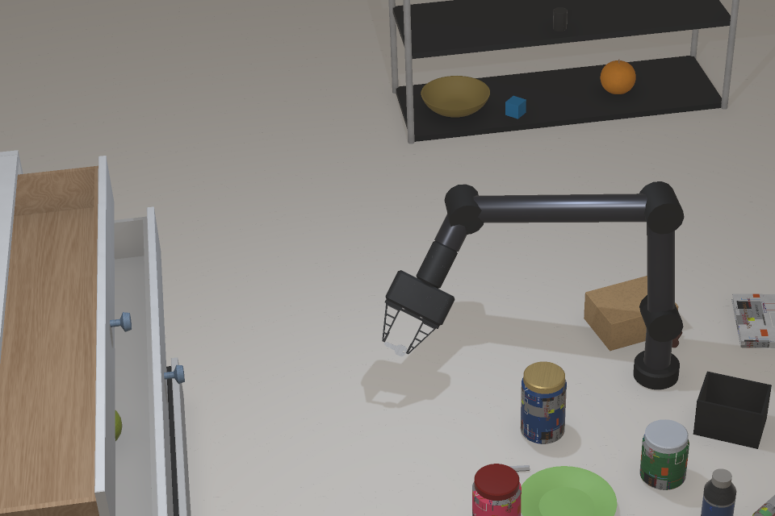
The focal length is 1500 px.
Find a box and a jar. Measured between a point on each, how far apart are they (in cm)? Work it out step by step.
Box: pixel (617, 313), depth ≈ 272.5 cm
Jar: pixel (664, 455), depth ≈ 240.0 cm
Gap in the image plane ≈ 21.6 cm
Depth gap = 272.5 - 240.0 = 32.5 cm
Distance = sqrt(gap in the image plane^2 + depth gap^2) = sqrt(21.6^2 + 32.5^2) = 39.0 cm
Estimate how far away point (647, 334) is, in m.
2.61
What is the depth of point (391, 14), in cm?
340.5
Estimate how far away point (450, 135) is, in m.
3.35
